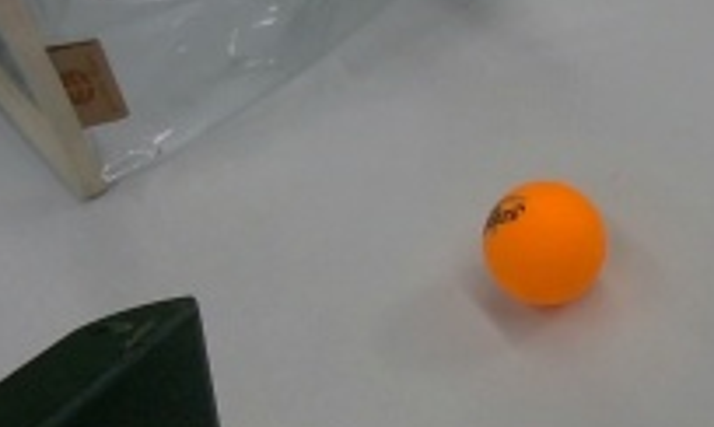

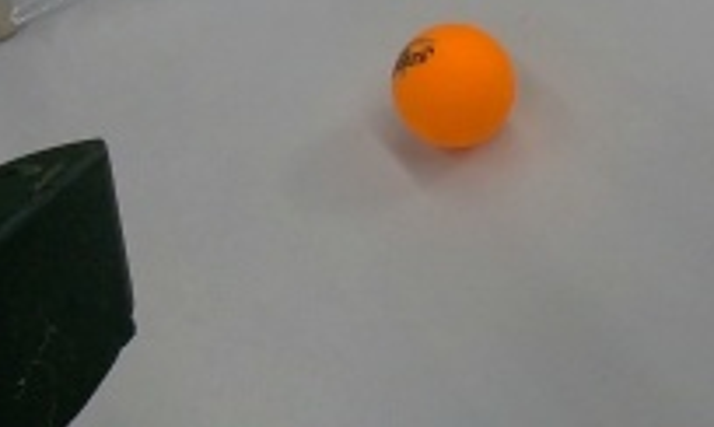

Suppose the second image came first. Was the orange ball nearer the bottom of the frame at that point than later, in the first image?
No.
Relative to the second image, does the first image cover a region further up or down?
Up.
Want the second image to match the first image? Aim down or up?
Up.
